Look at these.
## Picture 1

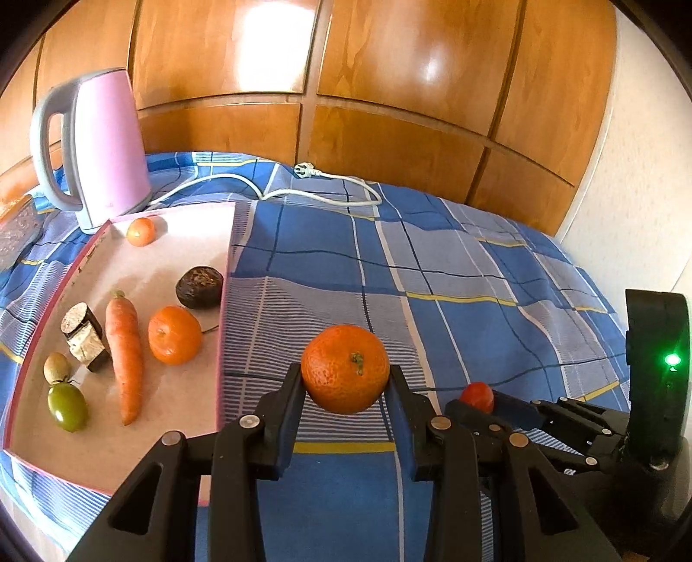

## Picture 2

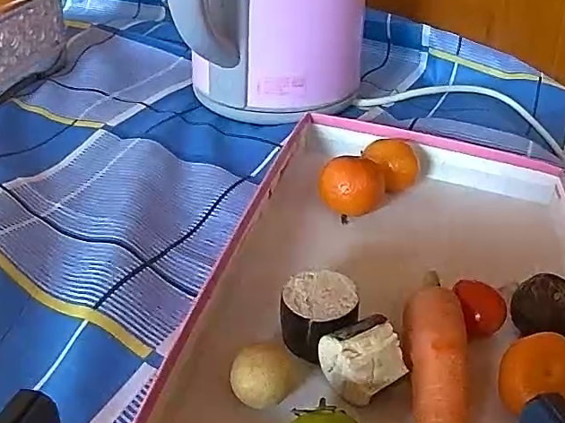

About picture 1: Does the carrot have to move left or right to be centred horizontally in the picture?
right
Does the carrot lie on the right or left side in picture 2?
right
